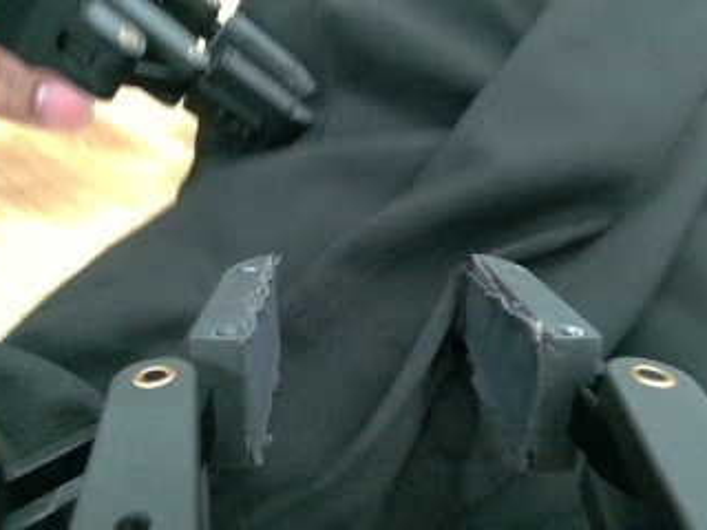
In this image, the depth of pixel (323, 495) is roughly 11.8 cm.
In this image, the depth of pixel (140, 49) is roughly 13.5 cm.
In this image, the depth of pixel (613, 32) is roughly 18.8 cm.
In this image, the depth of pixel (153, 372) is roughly 7.0 cm.
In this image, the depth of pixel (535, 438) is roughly 8.0 cm.
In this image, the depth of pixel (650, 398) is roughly 6.5 cm.
